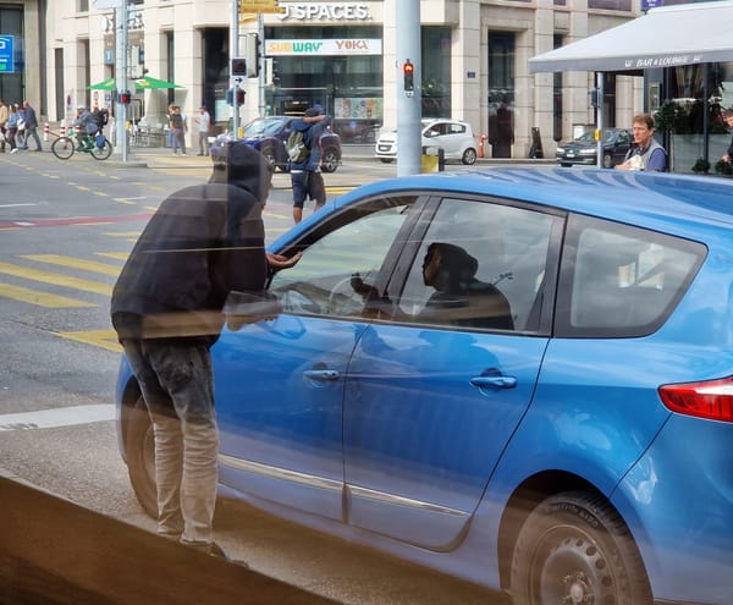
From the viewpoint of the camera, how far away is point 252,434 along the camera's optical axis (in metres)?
4.89

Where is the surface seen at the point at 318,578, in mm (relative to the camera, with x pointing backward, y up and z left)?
(-4914, -948, 166)

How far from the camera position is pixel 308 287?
494cm

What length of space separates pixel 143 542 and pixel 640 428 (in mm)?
1275

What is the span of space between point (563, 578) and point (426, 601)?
877 millimetres

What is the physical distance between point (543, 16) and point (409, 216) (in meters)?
50.3

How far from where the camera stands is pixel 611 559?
3.69 metres

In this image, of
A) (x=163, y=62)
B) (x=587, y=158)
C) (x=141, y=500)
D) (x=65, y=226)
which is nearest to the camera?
(x=141, y=500)

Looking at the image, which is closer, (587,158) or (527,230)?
(527,230)

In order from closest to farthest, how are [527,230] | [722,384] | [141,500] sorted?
1. [722,384]
2. [527,230]
3. [141,500]

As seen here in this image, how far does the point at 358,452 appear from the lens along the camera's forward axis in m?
4.42

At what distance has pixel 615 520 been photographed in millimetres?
3705

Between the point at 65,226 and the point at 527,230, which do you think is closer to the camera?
the point at 527,230

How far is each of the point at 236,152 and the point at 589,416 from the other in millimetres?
1623

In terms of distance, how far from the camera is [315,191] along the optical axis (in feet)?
58.9

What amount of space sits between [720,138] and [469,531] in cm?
1537

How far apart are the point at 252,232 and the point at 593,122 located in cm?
5174

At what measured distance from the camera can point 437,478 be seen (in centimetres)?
417

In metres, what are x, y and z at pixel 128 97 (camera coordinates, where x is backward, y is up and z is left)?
(-41.12, 5.90, 6.83)

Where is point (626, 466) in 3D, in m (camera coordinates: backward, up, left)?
(-3.65, -0.42, -0.66)

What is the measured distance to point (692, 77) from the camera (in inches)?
777

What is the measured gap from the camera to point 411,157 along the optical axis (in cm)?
1659
